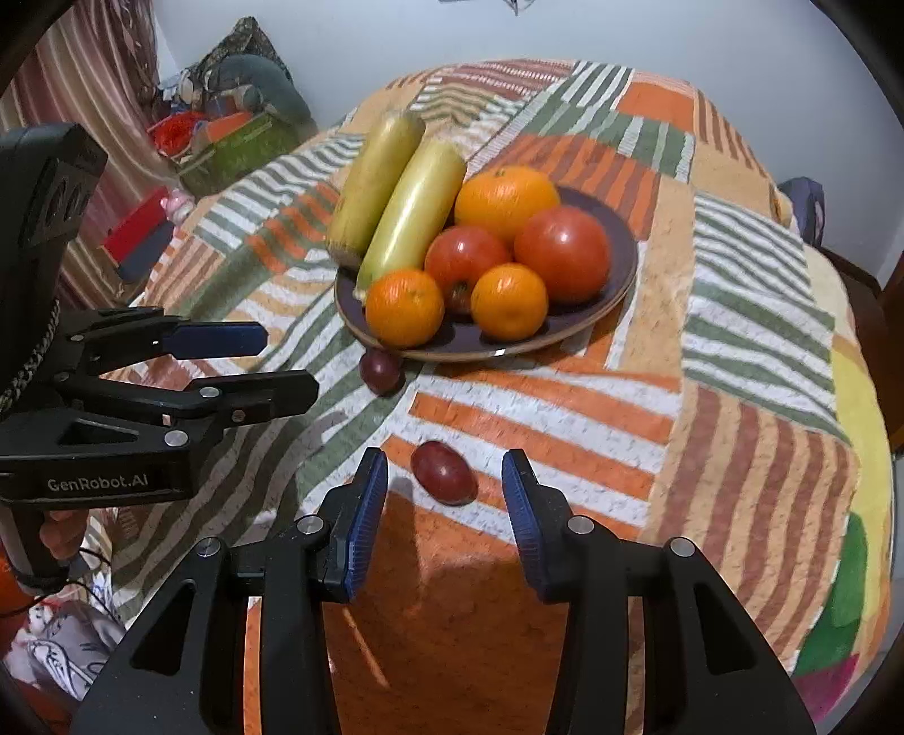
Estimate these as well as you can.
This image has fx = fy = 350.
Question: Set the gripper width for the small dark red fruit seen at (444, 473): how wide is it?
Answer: 1.8 cm.

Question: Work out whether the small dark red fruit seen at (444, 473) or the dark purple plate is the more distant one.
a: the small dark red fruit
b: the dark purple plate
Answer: b: the dark purple plate

